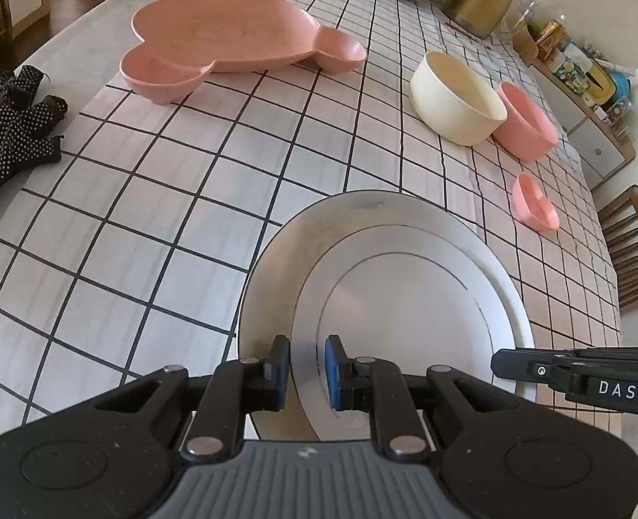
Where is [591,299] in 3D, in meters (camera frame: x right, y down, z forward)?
(0.340, 0.050, 0.331)

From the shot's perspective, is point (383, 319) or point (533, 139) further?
point (533, 139)

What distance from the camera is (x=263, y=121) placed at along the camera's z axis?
253mm

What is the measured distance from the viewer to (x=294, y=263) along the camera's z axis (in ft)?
0.546

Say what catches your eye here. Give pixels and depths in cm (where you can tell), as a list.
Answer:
- brown wooden chair (634, 249)
- low cabinet (588, 123): 80.4 cm
- big table (78, 59): 22.0 cm

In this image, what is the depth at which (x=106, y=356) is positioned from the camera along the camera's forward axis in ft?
0.483

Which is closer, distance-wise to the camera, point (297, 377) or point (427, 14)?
point (297, 377)

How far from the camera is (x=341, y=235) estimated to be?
0.183m

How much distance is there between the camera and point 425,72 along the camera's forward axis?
0.294 meters

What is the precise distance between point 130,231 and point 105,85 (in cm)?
14.7

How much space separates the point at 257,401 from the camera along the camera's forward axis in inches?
3.63

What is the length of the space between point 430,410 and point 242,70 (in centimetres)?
27.9

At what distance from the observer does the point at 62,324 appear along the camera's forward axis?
0.143m

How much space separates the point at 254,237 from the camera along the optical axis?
208 mm

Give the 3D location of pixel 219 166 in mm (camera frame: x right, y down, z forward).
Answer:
(-66, -63, 221)

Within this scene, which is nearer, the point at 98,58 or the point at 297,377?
the point at 297,377

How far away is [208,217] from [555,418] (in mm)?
197

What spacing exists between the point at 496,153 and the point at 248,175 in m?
0.313
